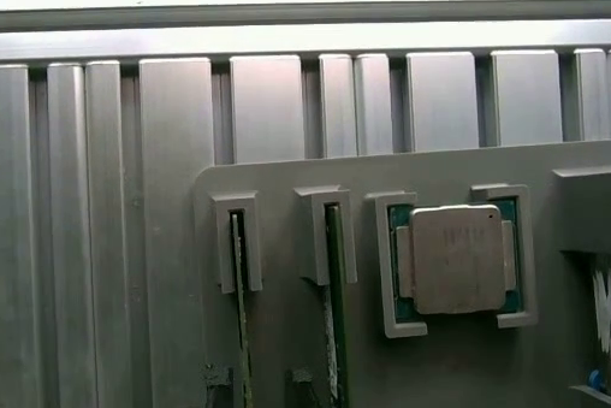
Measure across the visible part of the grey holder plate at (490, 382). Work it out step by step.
True size ≈ 17.1 cm
Edge pixels: (205, 326), (591, 301)
Apparent size = √((591 - 205)² + (326 - 301)²) = 387 px
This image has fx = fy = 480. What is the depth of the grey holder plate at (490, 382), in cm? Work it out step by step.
Depth = focal length · true size / apparent size = 480 · 17.1 / 387 = 21.2 cm
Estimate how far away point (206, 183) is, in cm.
20.2
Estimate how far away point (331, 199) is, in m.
0.18
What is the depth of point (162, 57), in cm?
20.8
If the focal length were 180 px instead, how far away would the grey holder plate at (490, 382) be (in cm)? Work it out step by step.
Depth = focal length · true size / apparent size = 180 · 17.1 / 387 = 8.0 cm
